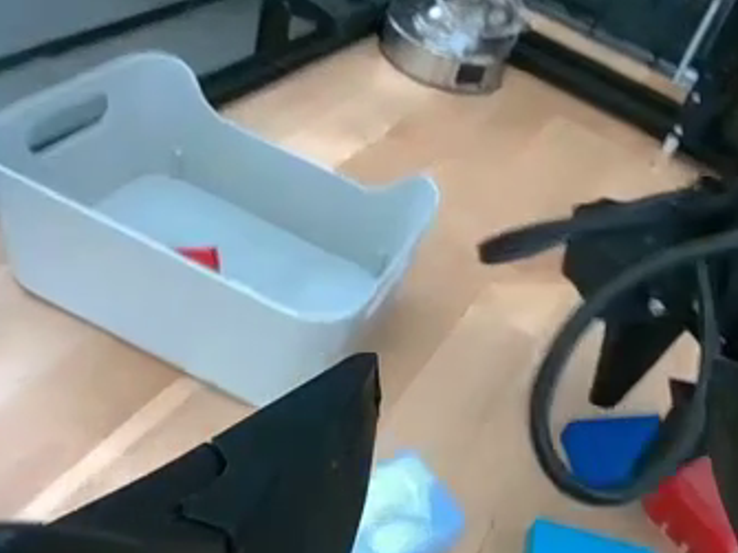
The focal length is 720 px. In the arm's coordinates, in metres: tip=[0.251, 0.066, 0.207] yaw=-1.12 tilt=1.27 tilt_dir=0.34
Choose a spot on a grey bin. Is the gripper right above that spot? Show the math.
Grey bin: at (91, 221)
Where the gripper would land: below the picture
Offset right in the picture ≈ -0.136 m
Offset up in the picture ≈ 0.176 m
Picture right, in the arm's axes = (cos(yaw), sin(yaw)) = (cos(-1.12), sin(-1.12)) = (0.436, -0.900)
Picture up, in the arm's axes = (-sin(yaw), cos(yaw)) = (0.900, 0.436)
Move = offset right × picture right + offset up × picture up = -0.136 × (0.436, -0.900) + 0.176 × (0.900, 0.436) = (0.099, 0.199) m
New position = tip + move = (0.251, 0.066) + (0.099, 0.199) = (0.350, 0.265) m
Length of the move = √(0.099² + 0.199²) = 0.222 m
Lined up (within 0.02 m)? 0.222 ≥ 0.02, so no
